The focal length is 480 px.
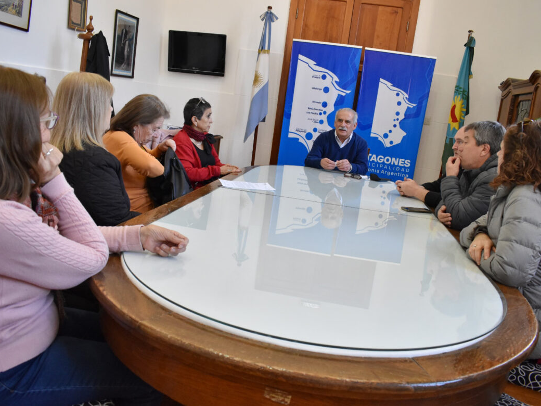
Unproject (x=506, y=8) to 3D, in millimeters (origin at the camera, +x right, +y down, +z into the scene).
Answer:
(2797, -2310, 5652)

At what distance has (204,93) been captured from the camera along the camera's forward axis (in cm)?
634

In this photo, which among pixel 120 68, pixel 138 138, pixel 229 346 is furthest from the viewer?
pixel 120 68

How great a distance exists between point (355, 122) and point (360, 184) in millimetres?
1162

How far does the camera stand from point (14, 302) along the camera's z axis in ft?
3.50

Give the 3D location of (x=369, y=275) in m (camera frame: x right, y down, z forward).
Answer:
(0.29, 0.21, 1.40)

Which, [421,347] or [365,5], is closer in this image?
[421,347]

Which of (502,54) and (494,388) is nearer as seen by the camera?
(494,388)

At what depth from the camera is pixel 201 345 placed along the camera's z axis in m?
0.91

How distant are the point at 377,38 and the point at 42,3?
12.5 feet

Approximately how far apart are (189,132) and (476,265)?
2463 millimetres

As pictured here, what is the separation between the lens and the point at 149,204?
279 centimetres

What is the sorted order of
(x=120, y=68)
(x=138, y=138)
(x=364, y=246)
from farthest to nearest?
1. (x=120, y=68)
2. (x=138, y=138)
3. (x=364, y=246)

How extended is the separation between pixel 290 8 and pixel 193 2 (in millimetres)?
1272

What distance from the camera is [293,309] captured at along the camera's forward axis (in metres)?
1.08

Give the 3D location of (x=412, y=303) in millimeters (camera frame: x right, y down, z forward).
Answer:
(361, 255, 1216)

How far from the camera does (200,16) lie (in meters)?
6.22

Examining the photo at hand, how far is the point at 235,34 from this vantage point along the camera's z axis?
617 cm

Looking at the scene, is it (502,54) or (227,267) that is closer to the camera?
(227,267)

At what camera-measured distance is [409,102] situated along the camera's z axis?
5434mm

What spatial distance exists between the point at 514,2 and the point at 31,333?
6.28m

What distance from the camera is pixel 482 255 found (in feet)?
5.41

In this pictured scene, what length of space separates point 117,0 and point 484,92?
14.2 ft
